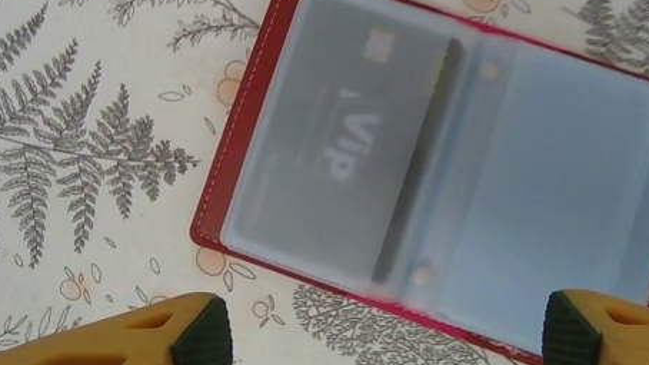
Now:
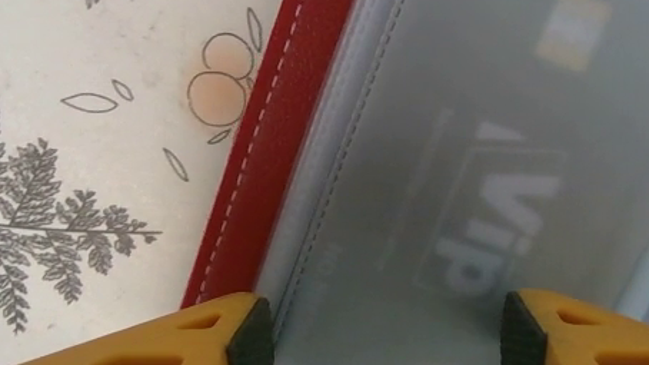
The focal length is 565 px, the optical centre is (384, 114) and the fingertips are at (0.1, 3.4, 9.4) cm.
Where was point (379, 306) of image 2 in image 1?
[302, 183]
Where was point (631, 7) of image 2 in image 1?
[404, 35]
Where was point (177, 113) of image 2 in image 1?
[211, 100]
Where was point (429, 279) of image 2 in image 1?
[322, 170]
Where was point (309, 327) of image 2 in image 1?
[263, 199]
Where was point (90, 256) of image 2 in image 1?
[165, 175]
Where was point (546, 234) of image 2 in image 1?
[377, 143]
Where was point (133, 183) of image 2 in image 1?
[189, 136]
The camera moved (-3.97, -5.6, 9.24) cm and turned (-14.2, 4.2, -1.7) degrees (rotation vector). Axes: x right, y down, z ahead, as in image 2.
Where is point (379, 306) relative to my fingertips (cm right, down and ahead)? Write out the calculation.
Match in image 1: (302, 183)
Lens distortion: small
Without the rotation = (302, 183) rotated by (14.2, -4.2, 1.7) degrees = (259, 39)
Parallax in y = 39 - 306 = -267 px
Pixels from centre = 39 - 114 = -75 px
Depth = (focal length * move down - pixels from centre * move ahead) / parallax = (565 * (-5.6) - (-75) * 9.24) / (-267) = (-3164 - (-693)) / (-267) = -2471 / (-267) = 9.3 cm
Right of the camera = (x - centre x) * depth / focal length = (379 - 384) * 9.3 / 565 = -0.1 cm
Down from the camera = (y - centre y) * depth / focal length = (306 - 114) * 9.3 / 565 = 3.2 cm
Offset = (right, down, depth) - fingertips = (-0.1, 3.2, 9.3) - (0.1, 3.4, 9.4) = (-0.2, -0.2, -0.1) cm
Between the fingers? yes
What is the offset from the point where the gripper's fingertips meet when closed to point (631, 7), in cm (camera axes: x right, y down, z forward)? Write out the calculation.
Match in image 1: (404, 35)
Lens distortion: small
Without the rotation = (404, 35) rotated by (14.2, -4.2, 1.7) degrees = (367, -116)
Parallax in x = 367 - 631 = -264 px
Pixels from centre = 367 - 384 = -17 px
Depth = (focal length * move right - pixels from centre * move ahead) / parallax = (565 * (-3.97) - (-17) * 9.24) / (-264) = (-2243.05 - (-157.08)) / (-264) = -2085.97 / (-264) = 7.9 cm
Right of the camera = (x - centre x) * depth / focal length = (631 - 384) * 7.9 / 565 = 3.5 cm
Down from the camera = (y - centre y) * depth / focal length = (7 - 114) * 7.9 / 565 = -1.5 cm
Offset = (right, down, depth) - fingertips = (3.5, -1.5, 7.9) - (0.1, 3.4, 9.4) = (3.4, -4.9, -1.5) cm
Between the fingers? no
